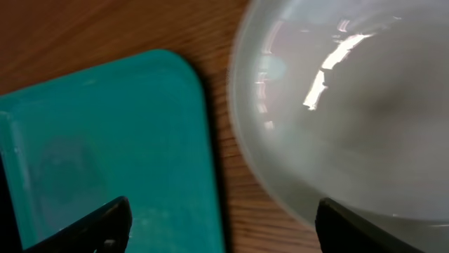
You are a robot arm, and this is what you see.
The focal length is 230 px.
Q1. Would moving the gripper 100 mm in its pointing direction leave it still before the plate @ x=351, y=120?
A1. no

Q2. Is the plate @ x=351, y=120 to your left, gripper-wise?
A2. no

